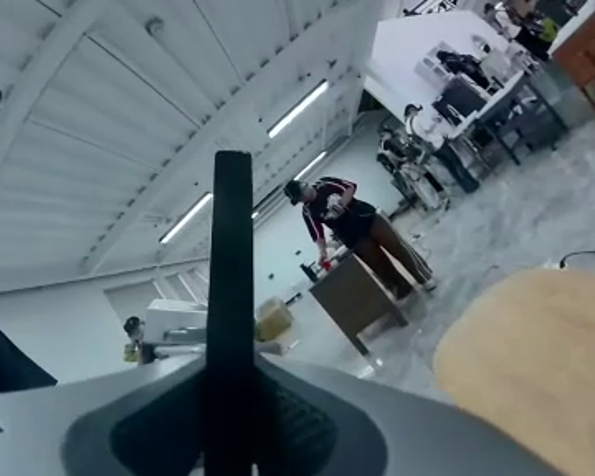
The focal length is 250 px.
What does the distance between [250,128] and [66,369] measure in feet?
12.736

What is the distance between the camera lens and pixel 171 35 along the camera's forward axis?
138.4 cm

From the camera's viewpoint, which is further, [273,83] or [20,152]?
[273,83]

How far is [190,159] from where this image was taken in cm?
257.5

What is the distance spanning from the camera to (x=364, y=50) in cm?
360.1

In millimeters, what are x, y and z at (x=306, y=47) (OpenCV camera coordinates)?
(216, -2247, 2574)

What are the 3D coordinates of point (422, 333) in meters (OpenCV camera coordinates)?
(0.894, 0.654, 1.695)

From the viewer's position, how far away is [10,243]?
1389 millimetres

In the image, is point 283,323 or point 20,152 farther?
point 283,323

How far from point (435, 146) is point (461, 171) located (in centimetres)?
53.3

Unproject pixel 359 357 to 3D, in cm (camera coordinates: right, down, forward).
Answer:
(53.4, 96.8, 198.3)

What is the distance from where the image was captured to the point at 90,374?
195.5 cm

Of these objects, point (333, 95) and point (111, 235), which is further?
point (333, 95)

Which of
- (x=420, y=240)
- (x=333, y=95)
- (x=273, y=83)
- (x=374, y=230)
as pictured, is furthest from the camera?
(x=333, y=95)

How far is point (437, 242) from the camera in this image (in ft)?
9.875

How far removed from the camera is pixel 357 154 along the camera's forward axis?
588.0cm

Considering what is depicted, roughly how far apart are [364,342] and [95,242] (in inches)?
130.99

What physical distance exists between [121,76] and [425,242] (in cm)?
376.4

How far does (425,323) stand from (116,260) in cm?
392.1

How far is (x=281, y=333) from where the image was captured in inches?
187.98

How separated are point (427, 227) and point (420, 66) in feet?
10.275

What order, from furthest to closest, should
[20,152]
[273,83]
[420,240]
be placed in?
[420,240]
[273,83]
[20,152]

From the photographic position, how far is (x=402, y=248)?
222.7 cm
